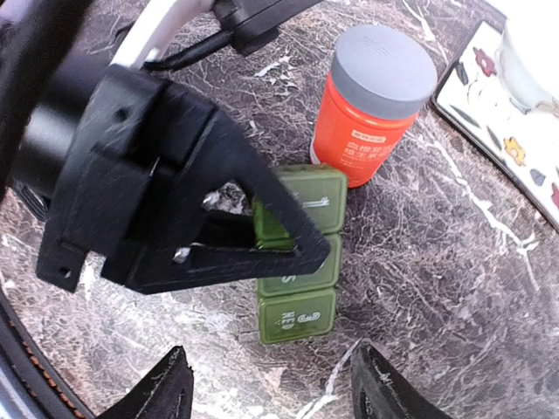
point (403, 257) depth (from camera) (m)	0.202
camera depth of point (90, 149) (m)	0.058
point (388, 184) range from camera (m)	0.217
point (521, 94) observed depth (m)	0.211
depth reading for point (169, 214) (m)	0.084
